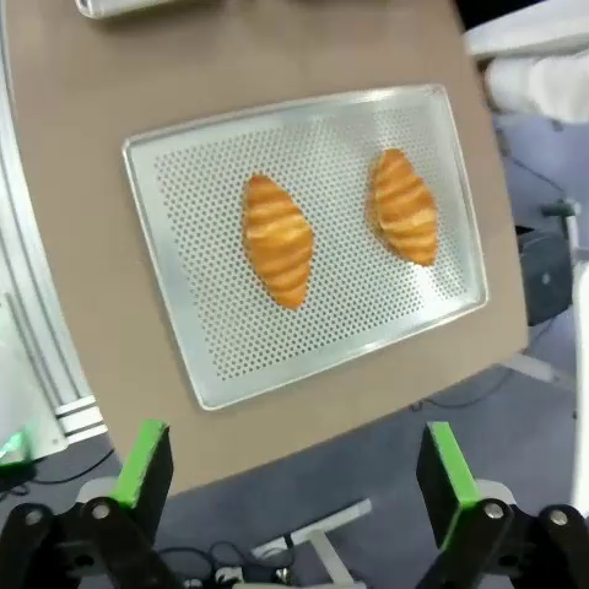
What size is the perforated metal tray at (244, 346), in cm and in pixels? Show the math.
Actual size ≈ 30.9 cm
Edge pixels: (279, 105), (346, 360)
Apparent size = sqrt((346 - 279)^2 + (360 - 105)^2) = 264 px
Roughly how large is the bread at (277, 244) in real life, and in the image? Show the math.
Actual size ≈ 12.3 cm
Edge pixels: (277, 185), (277, 302)
Apparent size = 302 - 185 = 117 px
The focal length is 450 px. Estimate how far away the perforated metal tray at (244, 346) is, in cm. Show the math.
Depth = focal length * actual size / apparent size = 450 * 30.9 / 264 = 52.7 cm
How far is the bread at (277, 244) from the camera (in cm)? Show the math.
Depth = focal length * actual size / apparent size = 450 * 12.3 / 117 = 47.3 cm
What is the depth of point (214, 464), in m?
0.51
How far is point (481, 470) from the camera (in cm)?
182.2
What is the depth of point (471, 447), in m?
1.78
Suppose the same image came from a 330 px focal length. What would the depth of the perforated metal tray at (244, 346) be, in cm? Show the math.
Depth = focal length * actual size / apparent size = 330 * 30.9 / 264 = 38.6 cm
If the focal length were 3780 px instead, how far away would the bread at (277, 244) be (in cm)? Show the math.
Depth = focal length * actual size / apparent size = 3780 * 12.3 / 117 = 397.4 cm
